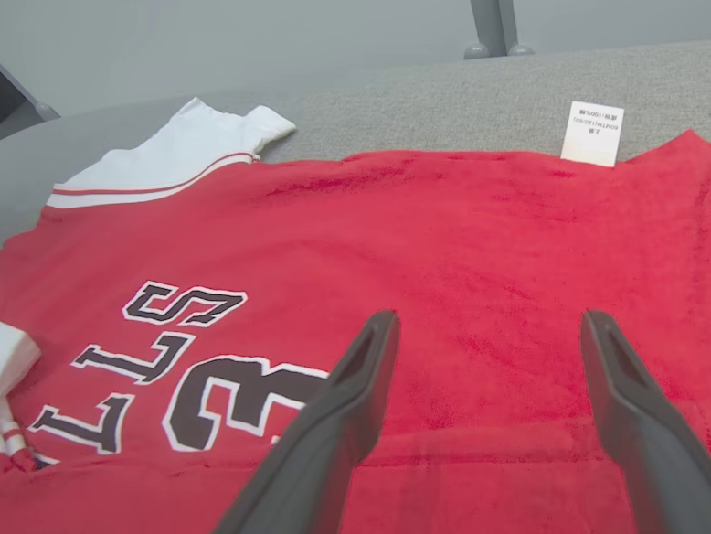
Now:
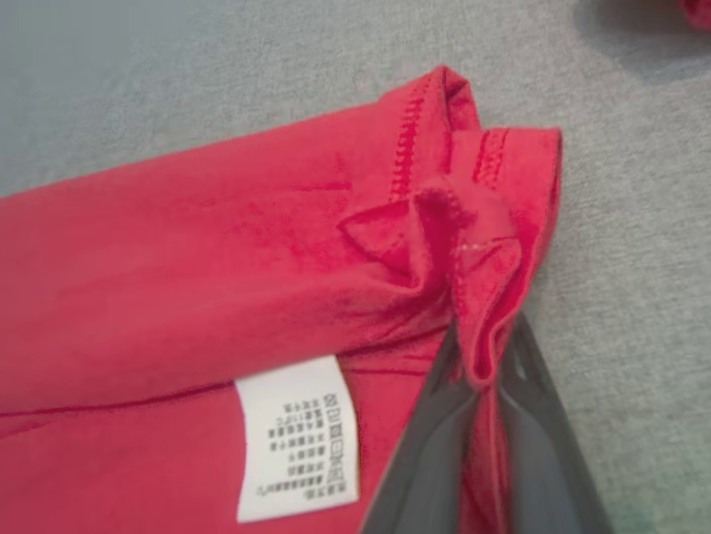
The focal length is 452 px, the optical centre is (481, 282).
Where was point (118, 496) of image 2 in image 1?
[524, 517]
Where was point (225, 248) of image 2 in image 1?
hidden
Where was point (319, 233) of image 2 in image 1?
[688, 361]
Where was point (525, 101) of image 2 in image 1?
out of view
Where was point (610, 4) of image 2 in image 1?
out of view
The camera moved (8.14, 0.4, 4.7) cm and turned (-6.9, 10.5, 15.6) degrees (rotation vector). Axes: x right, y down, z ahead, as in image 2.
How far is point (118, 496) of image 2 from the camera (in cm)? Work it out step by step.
Match in image 1: (524, 517)
Lens distortion: too large to triangulate
Depth by eye ≈ 9.4 cm
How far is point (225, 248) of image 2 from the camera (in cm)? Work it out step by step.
Match in image 1: hidden, so can't triangulate
Depth by eye ≈ 11.4 cm
